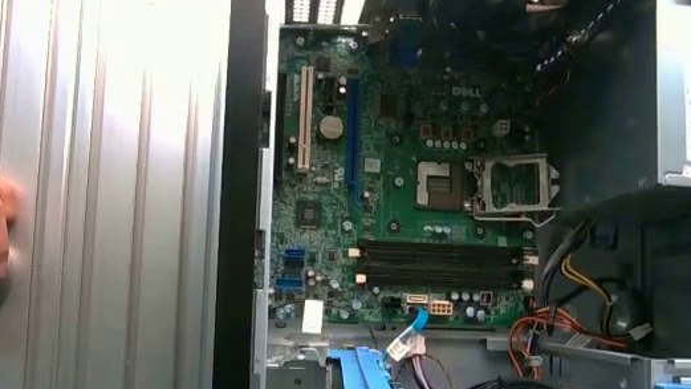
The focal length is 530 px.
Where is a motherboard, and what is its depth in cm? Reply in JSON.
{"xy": [414, 178], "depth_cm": 44.7}
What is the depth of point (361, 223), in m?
0.440
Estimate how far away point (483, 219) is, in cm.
44.6
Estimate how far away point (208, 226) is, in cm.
44.7
